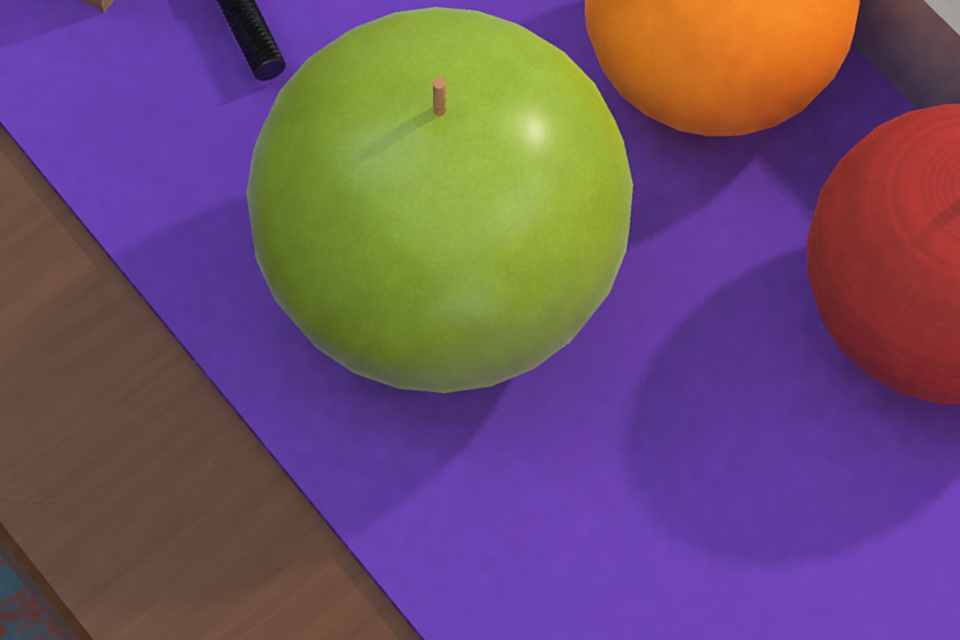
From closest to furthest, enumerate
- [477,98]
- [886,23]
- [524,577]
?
[477,98], [524,577], [886,23]

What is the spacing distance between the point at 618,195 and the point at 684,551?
0.08 metres

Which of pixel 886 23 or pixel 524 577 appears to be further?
pixel 886 23

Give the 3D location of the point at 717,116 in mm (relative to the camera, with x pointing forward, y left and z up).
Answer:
(536, -51, 44)

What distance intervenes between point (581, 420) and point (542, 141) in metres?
0.07

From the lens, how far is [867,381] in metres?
0.54

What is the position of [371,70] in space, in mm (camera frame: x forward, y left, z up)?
(491, 21, 49)

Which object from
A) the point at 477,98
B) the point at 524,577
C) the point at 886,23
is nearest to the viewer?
the point at 477,98

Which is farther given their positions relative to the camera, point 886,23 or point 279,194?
point 886,23

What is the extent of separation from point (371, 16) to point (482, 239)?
0.12m

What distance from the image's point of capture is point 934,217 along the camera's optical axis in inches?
19.45

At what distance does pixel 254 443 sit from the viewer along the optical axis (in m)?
0.54

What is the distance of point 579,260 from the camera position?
492 millimetres

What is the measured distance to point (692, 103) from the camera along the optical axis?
0.53 metres

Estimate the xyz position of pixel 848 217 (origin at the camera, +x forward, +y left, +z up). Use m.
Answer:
(0.505, -0.074, 0.021)

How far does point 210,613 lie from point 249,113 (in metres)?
0.12

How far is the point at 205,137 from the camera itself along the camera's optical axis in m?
0.56

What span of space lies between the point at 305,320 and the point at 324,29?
101mm

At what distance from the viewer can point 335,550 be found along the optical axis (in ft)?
1.72

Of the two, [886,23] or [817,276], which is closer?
[817,276]

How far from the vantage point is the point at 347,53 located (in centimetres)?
49.7

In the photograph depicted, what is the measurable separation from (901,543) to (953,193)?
0.08m

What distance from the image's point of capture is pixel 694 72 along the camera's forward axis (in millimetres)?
527
